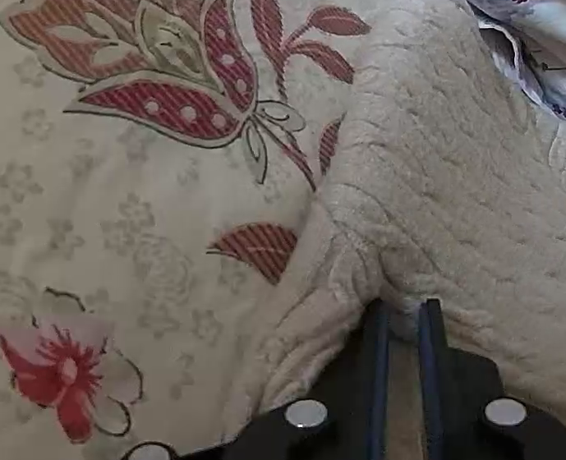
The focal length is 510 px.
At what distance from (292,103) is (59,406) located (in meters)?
0.100

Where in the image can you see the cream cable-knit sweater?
(483, 217)

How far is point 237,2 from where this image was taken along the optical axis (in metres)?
0.140

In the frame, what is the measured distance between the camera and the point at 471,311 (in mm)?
141

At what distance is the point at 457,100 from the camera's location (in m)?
0.169

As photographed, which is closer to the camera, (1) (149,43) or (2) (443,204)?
(1) (149,43)

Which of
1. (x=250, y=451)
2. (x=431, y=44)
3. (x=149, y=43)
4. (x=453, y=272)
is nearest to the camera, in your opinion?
(x=250, y=451)

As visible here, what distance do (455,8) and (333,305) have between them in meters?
0.138

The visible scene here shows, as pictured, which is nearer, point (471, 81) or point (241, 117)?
point (241, 117)

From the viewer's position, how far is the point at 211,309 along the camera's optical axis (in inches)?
4.00

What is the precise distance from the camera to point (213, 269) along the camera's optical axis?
0.345ft

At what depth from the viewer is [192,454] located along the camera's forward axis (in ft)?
0.260

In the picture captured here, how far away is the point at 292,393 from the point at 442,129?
0.344 ft

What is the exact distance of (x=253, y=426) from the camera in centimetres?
7.9

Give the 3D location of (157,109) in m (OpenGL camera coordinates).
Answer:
(-0.029, 0.026, -0.110)

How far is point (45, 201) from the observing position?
87mm

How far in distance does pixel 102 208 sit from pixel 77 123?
0.019 m

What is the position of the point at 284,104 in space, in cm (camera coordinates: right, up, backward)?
(0.0, 3.4, -13.8)
